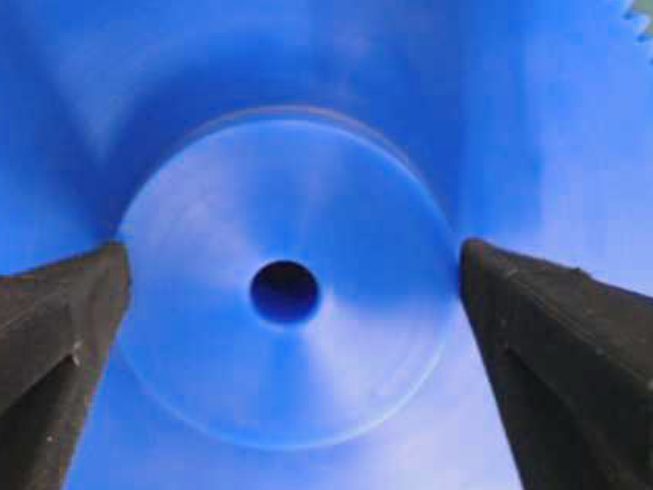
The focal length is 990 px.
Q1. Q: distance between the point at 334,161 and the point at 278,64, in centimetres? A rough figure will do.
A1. approximately 2 centimetres

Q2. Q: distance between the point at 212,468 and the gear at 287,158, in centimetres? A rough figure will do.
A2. approximately 6 centimetres

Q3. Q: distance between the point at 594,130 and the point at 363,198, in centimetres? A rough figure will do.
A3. approximately 4 centimetres

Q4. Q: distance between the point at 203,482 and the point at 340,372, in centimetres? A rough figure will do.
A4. approximately 4 centimetres

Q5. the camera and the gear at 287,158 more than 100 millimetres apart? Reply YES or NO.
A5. YES

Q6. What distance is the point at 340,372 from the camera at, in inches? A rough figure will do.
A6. approximately 7 inches

